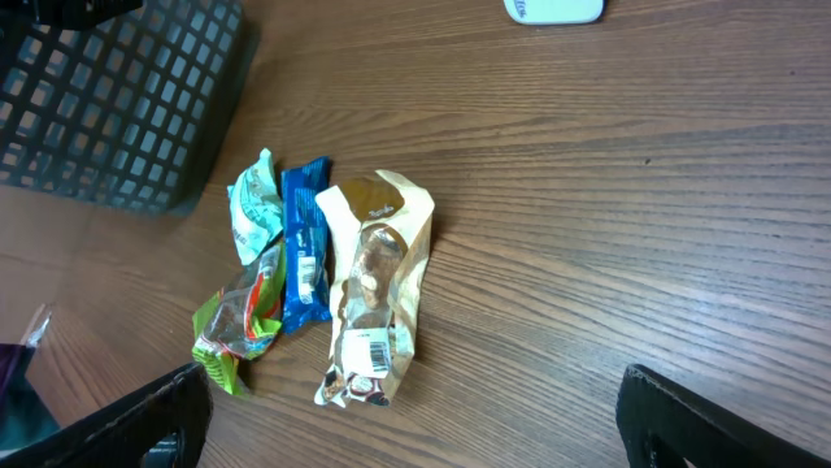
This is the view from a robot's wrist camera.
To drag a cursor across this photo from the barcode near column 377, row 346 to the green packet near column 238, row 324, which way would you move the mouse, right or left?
left
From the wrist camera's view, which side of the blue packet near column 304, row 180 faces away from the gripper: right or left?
left
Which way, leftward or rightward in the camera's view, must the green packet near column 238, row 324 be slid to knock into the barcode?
rightward
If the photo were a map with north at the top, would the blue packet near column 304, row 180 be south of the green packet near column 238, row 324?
no
